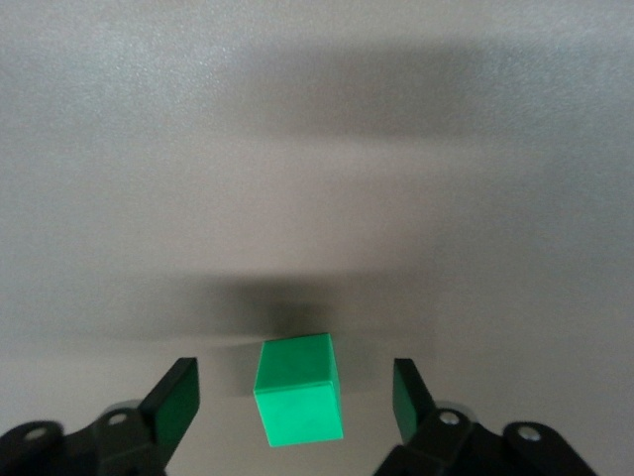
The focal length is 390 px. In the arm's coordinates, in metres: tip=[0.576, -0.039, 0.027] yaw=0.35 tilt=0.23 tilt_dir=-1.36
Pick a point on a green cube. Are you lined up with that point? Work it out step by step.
Green cube: at (298, 394)
Where the gripper would land: (295, 387)
Error right in the image ~ 0.003 m
Error up in the image ~ 0.004 m
Image right, in the arm's axes = (cos(yaw), sin(yaw)) = (cos(0.35), sin(0.35)) = (0.939, 0.343)
Image up, in the arm's axes = (-sin(yaw), cos(yaw)) = (-0.343, 0.939)
Move = error right * image right + error up * image up = 0.003 * (0.939, 0.343) + 0.004 * (-0.343, 0.939) = (0.001, 0.005) m
Goal = tip + move = (0.576, -0.039) + (0.001, 0.005) = (0.577, -0.034) m
Length of the move = sqrt(0.001**2 + 0.005**2) = 0.005 m
Lined up (within 0.02 m)? 0.005 < 0.02, so yes
